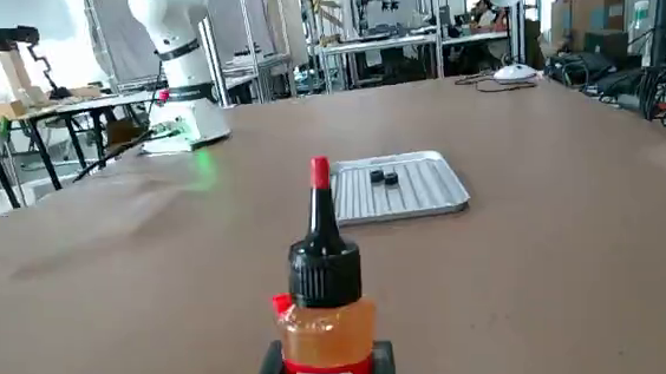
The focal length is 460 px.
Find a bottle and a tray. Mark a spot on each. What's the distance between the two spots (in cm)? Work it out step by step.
Bottle: at (325, 321), depth ≈ 12.6 cm
Tray: at (430, 189), depth ≈ 65.1 cm
Gap across the image ≈ 12.0 cm
Depth gap = 65.1 - 12.6 = 52.5 cm
Straight-line distance = √(gap across the image² + depth gap²) = √(12.0² + 52.5²) = 53.9 cm
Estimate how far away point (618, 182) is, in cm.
60.9
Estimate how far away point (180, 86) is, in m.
1.130
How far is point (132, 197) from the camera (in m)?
0.826
